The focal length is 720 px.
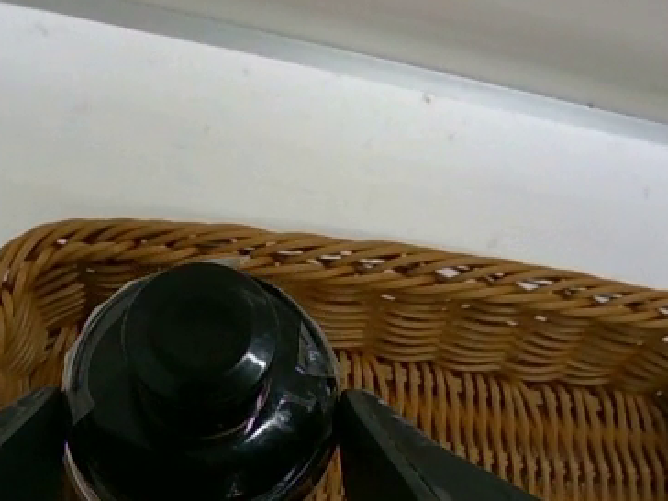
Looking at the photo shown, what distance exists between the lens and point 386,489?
0.292 ft

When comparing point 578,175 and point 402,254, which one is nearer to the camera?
point 402,254

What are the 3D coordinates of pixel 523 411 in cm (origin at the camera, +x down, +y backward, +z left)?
(6.5, -29.6, -7.6)

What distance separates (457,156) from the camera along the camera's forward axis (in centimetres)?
36.7

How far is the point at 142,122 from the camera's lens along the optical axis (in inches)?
13.03

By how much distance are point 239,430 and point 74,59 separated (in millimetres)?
273

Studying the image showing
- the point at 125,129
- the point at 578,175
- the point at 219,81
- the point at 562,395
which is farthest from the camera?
the point at 578,175

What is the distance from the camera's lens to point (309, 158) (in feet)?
1.129

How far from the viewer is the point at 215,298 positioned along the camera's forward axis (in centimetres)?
12.1

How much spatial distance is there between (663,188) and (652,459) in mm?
151

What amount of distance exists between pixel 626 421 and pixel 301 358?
21.7cm

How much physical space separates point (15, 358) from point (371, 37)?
26.5cm

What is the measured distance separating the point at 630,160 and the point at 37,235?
299 mm

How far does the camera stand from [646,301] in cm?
27.6

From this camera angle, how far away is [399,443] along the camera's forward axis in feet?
0.346

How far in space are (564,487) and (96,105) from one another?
26.0 centimetres

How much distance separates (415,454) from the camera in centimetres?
10.1

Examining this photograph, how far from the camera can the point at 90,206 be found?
303mm

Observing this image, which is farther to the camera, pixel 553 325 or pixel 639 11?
pixel 639 11

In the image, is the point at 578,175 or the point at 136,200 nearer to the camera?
the point at 136,200

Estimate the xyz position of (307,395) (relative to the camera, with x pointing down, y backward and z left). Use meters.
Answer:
(0.027, -0.131, 0.005)

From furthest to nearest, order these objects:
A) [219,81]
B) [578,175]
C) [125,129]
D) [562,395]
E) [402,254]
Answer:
[578,175]
[219,81]
[125,129]
[562,395]
[402,254]

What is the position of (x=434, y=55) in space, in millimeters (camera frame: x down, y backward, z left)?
(-103, -408, -52)
